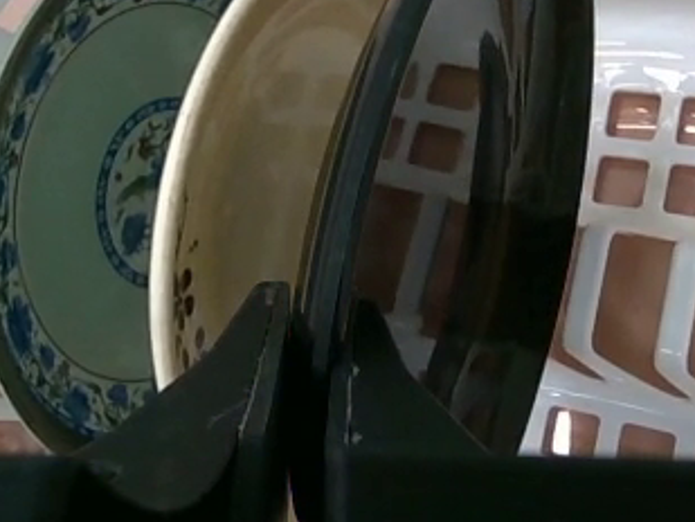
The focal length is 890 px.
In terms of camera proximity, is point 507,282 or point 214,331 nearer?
point 214,331

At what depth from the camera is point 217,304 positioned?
18.8 centimetres

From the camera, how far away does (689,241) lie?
0.732 ft

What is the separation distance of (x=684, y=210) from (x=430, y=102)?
0.428ft

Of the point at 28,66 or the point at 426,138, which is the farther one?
the point at 28,66

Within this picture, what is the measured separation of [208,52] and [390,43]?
0.171ft

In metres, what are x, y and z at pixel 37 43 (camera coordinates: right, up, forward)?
(-0.068, 0.048, 0.191)

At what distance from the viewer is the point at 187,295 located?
6.79 inches

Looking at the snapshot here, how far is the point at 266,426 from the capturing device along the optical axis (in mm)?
90

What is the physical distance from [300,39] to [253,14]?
0.80 inches

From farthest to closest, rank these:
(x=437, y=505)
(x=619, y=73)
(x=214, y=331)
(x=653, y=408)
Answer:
(x=619, y=73) > (x=653, y=408) > (x=214, y=331) > (x=437, y=505)

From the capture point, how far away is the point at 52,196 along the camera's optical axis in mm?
212

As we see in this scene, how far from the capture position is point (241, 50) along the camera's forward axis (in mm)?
169

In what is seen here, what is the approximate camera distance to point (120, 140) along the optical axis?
228 mm

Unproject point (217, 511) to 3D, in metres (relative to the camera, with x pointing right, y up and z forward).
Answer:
(-0.009, -0.017, 0.062)

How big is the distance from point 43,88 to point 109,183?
3.4 centimetres

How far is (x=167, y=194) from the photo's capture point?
0.511ft

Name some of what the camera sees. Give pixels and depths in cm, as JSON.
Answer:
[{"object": "black plate", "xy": [477, 113], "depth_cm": 18.5}]
